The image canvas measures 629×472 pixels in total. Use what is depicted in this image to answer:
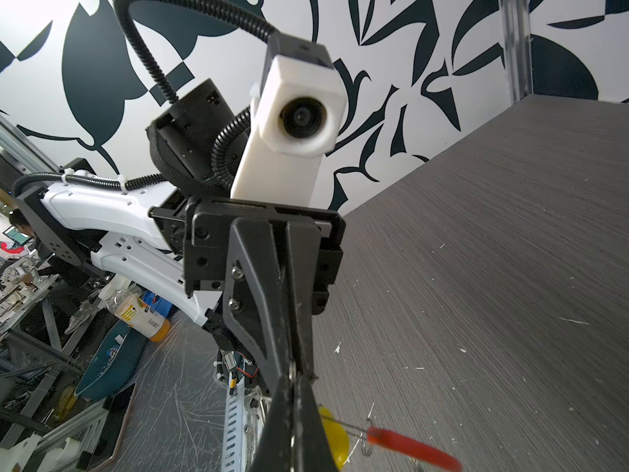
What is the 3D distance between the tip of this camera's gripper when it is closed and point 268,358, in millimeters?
19

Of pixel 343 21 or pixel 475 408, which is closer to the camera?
pixel 475 408

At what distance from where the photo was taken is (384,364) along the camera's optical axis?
0.387 m

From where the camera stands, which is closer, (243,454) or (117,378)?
(243,454)

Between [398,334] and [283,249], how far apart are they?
0.329 meters

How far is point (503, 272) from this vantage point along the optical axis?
0.399 meters

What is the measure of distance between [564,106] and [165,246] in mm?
766

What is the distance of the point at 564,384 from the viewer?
0.954ft

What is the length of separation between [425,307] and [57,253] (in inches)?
21.99

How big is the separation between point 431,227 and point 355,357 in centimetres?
27.1

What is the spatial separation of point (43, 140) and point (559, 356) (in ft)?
3.093

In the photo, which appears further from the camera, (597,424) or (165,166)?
(597,424)

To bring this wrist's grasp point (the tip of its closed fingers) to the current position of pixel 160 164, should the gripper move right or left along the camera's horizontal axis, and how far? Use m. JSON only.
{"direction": "left", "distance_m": 0.120}

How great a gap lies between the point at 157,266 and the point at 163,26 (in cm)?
43.8

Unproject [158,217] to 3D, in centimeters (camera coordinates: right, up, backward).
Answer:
(-17.3, 1.9, -27.9)

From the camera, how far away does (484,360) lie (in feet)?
1.103

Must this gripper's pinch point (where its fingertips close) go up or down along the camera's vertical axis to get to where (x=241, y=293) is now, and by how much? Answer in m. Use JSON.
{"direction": "up", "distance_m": 0.020}

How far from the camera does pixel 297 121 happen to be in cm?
11.7

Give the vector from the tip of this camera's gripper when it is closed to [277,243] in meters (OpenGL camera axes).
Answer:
(-0.012, 0.047, -0.055)

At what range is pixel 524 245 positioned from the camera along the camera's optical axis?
1.355 feet

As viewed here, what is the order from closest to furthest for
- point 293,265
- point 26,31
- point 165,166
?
1. point 293,265
2. point 165,166
3. point 26,31

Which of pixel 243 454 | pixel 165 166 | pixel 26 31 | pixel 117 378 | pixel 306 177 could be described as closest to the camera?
pixel 306 177

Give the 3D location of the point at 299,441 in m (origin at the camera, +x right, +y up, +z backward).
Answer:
(-0.004, -0.049, -0.066)

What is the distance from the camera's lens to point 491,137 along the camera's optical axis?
62.0cm

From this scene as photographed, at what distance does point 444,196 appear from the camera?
0.564m

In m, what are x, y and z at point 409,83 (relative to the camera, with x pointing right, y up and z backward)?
(0.218, 0.336, -0.645)

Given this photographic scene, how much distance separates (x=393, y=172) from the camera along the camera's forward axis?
75.0 cm
